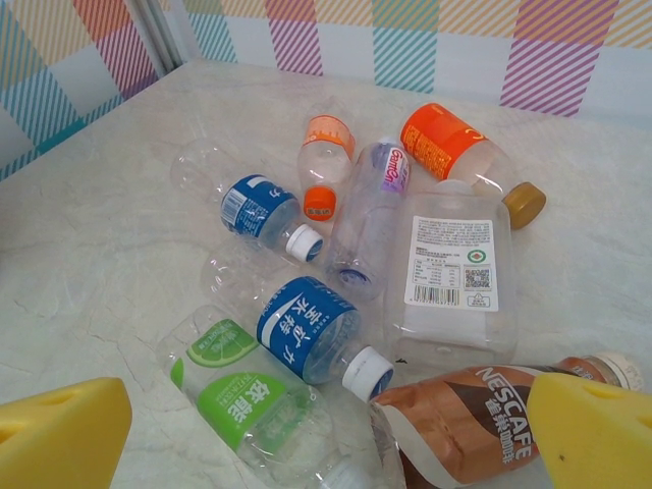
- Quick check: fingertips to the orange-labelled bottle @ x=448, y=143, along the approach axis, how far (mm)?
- It's 308 mm.
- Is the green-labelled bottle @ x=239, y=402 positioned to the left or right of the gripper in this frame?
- For the green-labelled bottle @ x=239, y=402, it's left.
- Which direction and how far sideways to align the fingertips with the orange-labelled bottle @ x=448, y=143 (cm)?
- For the orange-labelled bottle @ x=448, y=143: 11.6 cm right.
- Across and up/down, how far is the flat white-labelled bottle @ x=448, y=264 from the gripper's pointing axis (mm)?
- It's 89 mm right and 66 mm down.
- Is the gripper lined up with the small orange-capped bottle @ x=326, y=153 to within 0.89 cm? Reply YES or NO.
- NO
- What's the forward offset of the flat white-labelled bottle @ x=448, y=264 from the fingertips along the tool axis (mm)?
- Close to 184 mm.
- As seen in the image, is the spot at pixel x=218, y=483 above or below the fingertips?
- The spot at pixel x=218, y=483 appears below the fingertips in the image.
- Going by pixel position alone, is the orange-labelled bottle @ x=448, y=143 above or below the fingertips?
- In the photo, the orange-labelled bottle @ x=448, y=143 is above the fingertips.
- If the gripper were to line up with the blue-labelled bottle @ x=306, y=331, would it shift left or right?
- I'm going with left.
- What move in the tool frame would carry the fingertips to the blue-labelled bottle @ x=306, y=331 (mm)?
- Go 12 mm left, 89 mm down and 137 mm forward.
